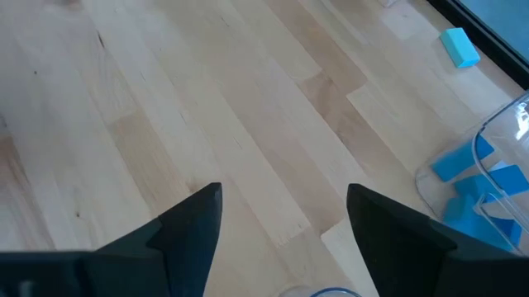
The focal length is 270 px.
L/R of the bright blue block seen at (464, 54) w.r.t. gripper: Right.
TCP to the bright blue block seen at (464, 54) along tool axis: 31 centimetres.
